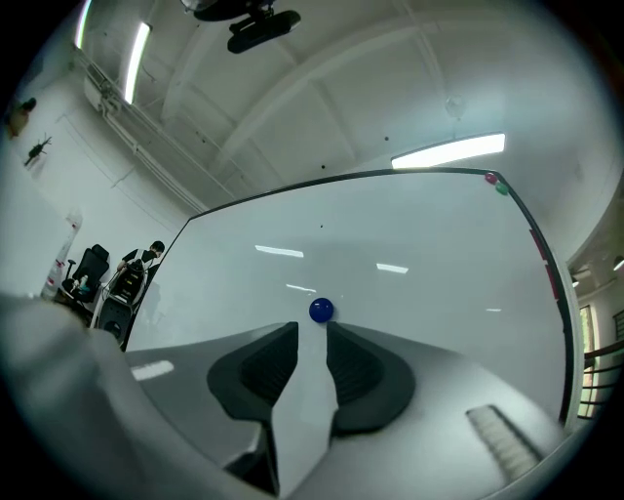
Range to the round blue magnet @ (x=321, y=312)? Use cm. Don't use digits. Sixteen centimetres
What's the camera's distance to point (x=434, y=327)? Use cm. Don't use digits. Eleven centimetres
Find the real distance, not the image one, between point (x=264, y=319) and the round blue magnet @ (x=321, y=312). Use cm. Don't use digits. Eight centimetres
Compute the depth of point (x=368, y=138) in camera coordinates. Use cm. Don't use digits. One hundred sixty-seven centimetres
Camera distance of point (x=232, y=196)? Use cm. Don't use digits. Two hundred eighty-eight centimetres
